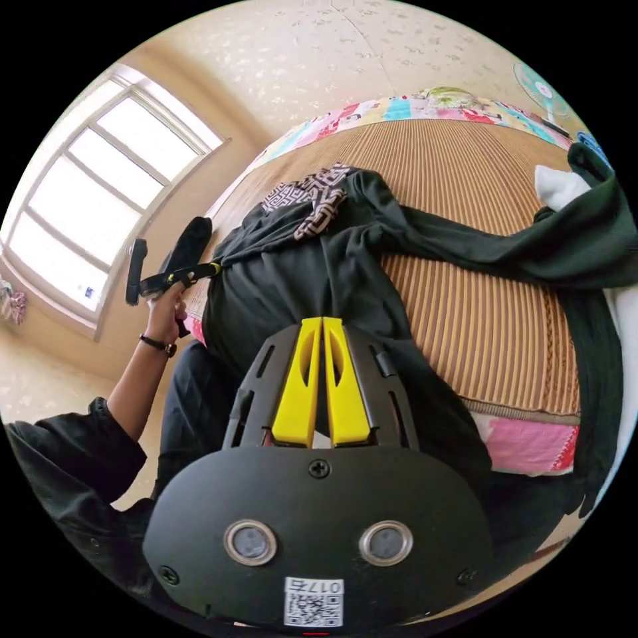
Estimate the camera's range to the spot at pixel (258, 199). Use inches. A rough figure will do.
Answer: 21 inches
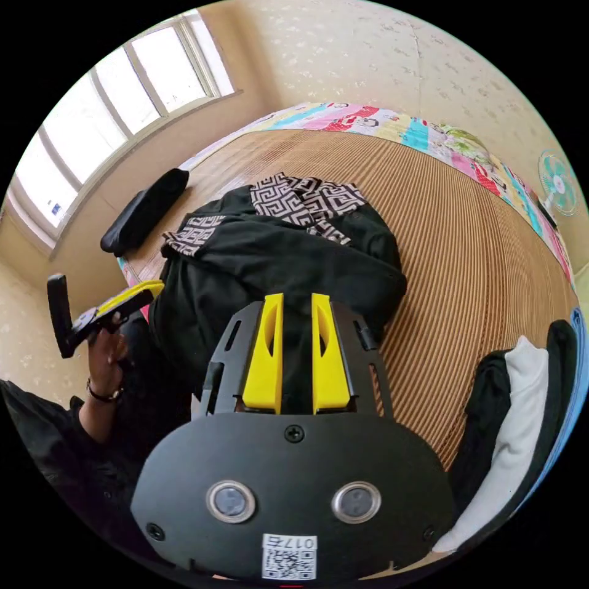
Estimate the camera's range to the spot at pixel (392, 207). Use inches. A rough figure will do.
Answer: 12 inches
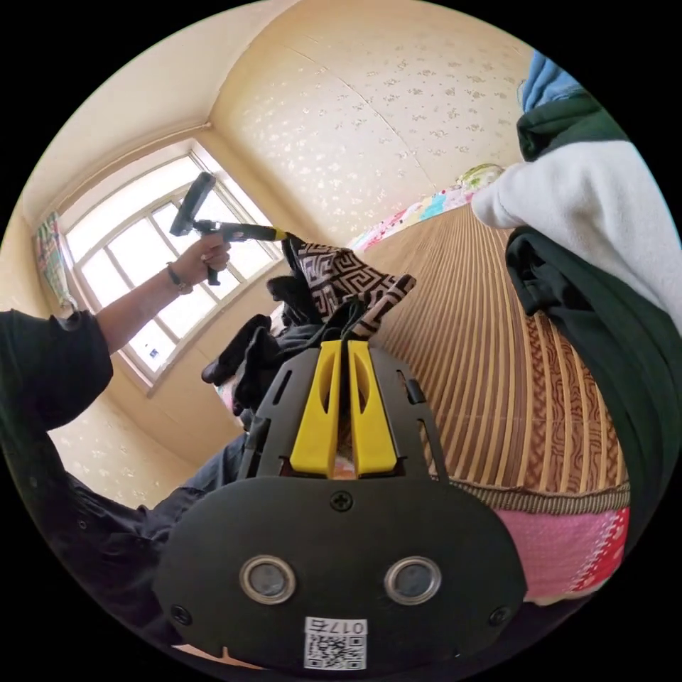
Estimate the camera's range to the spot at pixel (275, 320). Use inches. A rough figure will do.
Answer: 40 inches
